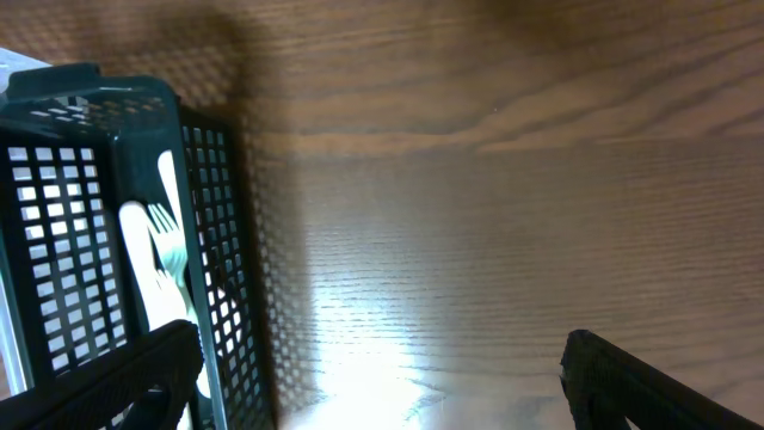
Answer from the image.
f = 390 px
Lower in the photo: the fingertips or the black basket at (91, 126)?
The fingertips

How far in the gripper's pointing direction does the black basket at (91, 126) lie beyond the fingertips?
19.1 cm

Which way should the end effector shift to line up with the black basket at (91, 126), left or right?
Left

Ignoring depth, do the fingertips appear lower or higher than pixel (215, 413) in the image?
Higher

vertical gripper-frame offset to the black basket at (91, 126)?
1.6 cm up

